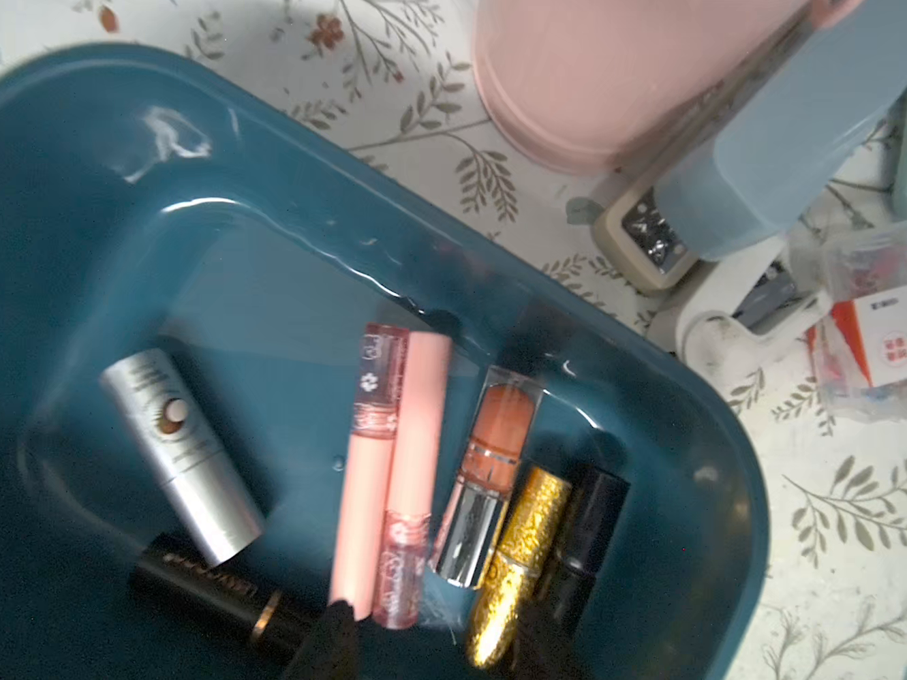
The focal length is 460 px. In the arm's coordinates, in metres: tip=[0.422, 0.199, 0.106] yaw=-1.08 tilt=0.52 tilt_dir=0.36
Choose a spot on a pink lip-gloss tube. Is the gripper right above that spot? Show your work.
Pink lip-gloss tube: pixel (401, 567)
Where the gripper would land: (432, 524)
Error right in the picture ≈ -0.011 m
Error up in the picture ≈ -0.014 m
Picture right, in the arm's axes = (cos(yaw), sin(yaw)) = (cos(-1.08), sin(-1.08)) = (0.471, -0.882)
Picture up, in the arm's axes = (-sin(yaw), cos(yaw)) = (0.882, 0.471)
Move = error right × picture right + error up × picture up = -0.011 × (0.471, -0.882) + (-0.014) × (0.882, 0.471) = (-0.018, 0.003) m
New position = tip + move = (0.422, 0.199) + (-0.018, 0.003) = (0.404, 0.202) m
Distance to move = √((-0.018)² + 0.003²) = 0.018 m
Lined up (within 0.02 m)? 0.018 < 0.02, so yes
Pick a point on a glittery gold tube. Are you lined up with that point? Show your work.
Glittery gold tube: pixel (510, 578)
Where the gripper would land: (432, 524)
Error right in the picture ≈ 0.029 m
Error up in the picture ≈ -0.019 m
Picture right, in the arm's axes = (cos(yaw), sin(yaw)) = (cos(-1.08), sin(-1.08)) = (0.471, -0.882)
Picture up, in the arm's axes = (-sin(yaw), cos(yaw)) = (0.882, 0.471)
Move = error right × picture right + error up × picture up = 0.029 × (0.471, -0.882) + (-0.019) × (0.882, 0.471) = (-0.003, -0.035) m
New position = tip + move = (0.422, 0.199) + (-0.003, -0.035) = (0.419, 0.164) m
Distance to move = √((-0.003)² + (-0.035)²) = 0.035 m
Lined up (within 0.02 m)? 0.035 ≥ 0.02, so no
